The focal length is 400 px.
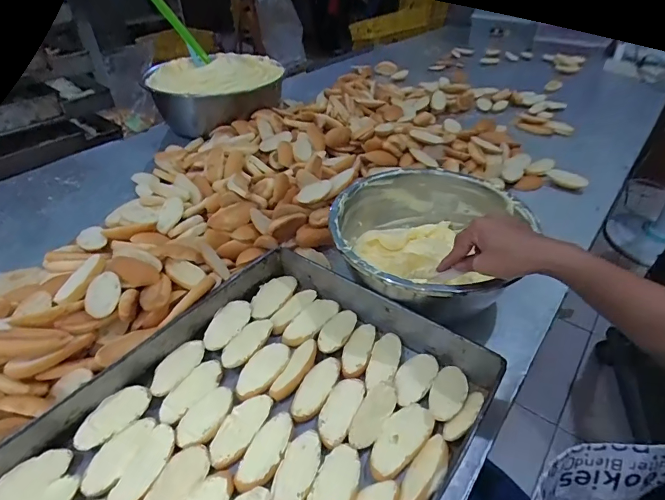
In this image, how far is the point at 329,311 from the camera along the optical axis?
0.585 m

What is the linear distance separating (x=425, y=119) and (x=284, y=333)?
2.825 feet

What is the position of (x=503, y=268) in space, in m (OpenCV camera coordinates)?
(0.181, 0.020, 0.429)

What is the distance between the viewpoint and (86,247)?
63.6cm

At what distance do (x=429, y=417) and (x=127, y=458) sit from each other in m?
0.330

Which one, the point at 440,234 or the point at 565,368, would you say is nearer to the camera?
the point at 440,234

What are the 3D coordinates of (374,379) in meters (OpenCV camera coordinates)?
(0.052, 0.160, 0.502)

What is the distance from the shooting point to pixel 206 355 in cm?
53.4

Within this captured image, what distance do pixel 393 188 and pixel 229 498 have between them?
506mm

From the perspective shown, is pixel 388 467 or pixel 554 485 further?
pixel 388 467

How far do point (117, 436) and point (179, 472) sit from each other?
86 mm

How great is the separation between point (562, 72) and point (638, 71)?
0.342m

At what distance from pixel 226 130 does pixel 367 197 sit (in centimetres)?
49.4

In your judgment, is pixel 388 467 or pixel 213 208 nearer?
pixel 388 467

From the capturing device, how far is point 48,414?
0.425 metres

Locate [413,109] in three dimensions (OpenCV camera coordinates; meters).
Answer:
(0.242, -0.422, 1.209)

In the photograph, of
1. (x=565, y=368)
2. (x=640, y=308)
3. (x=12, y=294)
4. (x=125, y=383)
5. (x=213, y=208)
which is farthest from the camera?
(x=565, y=368)

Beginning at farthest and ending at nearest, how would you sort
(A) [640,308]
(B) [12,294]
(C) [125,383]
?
(B) [12,294], (C) [125,383], (A) [640,308]

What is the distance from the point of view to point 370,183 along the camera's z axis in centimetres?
68.0

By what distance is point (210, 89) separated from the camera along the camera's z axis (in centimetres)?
96.8

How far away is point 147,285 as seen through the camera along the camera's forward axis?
558mm

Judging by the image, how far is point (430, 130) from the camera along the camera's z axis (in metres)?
0.972

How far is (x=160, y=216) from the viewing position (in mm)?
677
